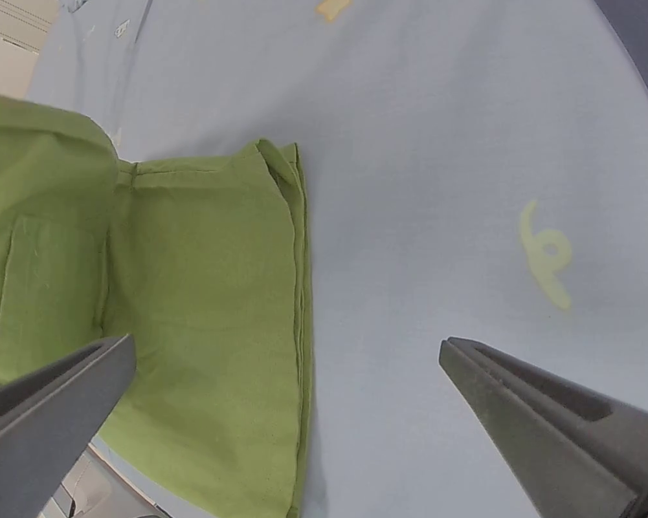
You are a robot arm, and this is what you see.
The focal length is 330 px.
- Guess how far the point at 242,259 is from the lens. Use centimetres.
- The point at 242,259 sits about 22.4 centimetres away.
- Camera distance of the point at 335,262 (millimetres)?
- 202 millimetres, roughly.
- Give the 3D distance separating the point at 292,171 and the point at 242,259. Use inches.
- I get 2.7 inches.
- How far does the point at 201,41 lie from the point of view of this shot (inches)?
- The point at 201,41 sits about 11.4 inches away.
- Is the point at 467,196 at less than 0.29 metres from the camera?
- yes
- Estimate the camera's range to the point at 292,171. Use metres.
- I'd estimate 0.211 metres.
